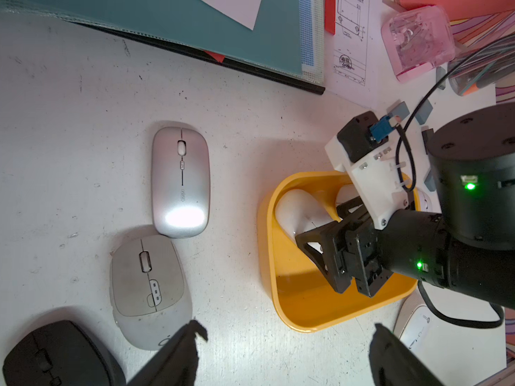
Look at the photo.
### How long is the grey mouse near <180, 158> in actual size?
Roughly 109 mm.

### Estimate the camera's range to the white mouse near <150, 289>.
I'd say 214 mm.

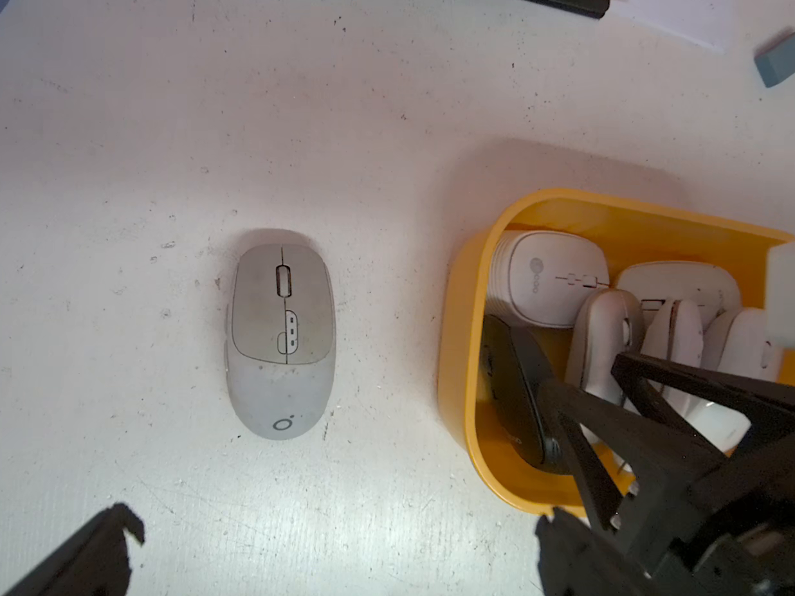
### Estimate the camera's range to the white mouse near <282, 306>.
I'd say 240 mm.

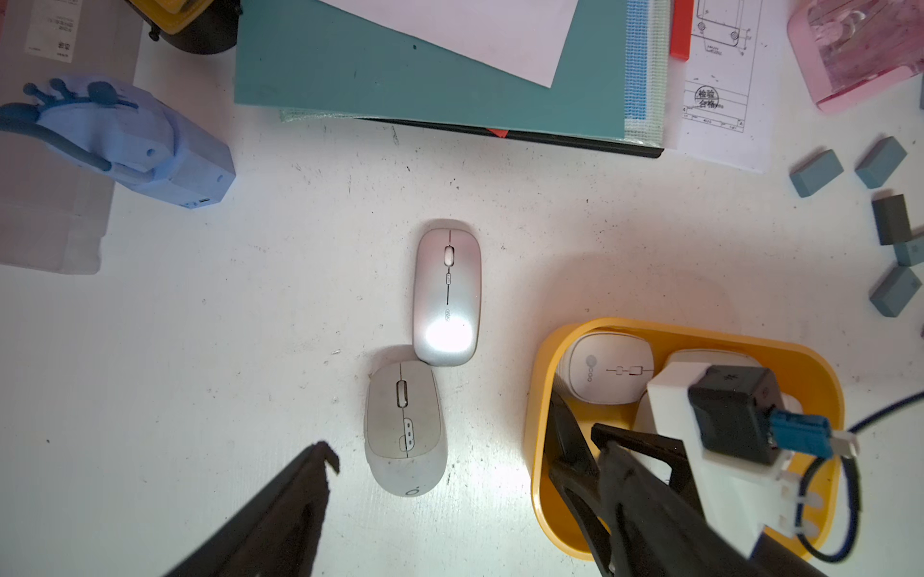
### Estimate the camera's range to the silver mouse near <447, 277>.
I'd say 266 mm.

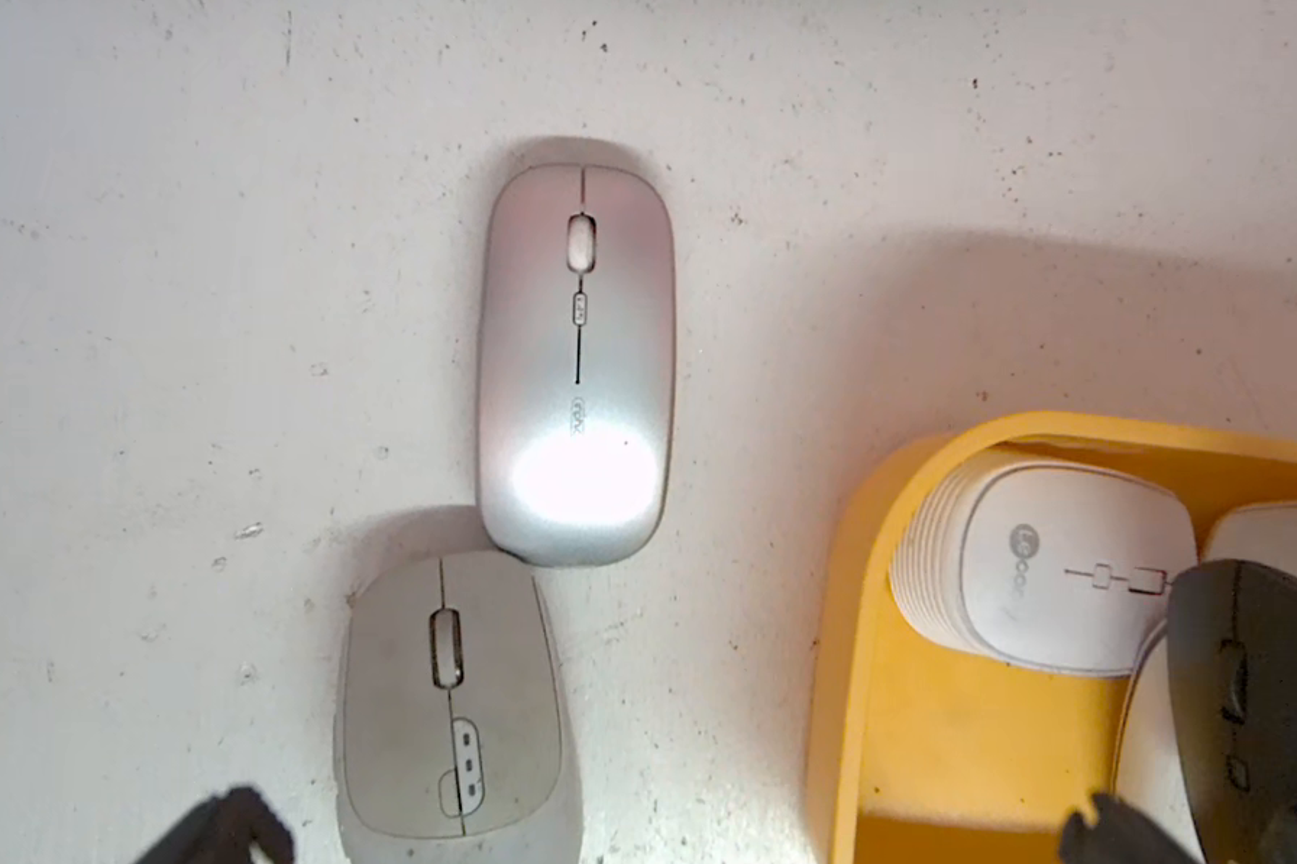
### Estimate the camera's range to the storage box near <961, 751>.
I'd say 307 mm.

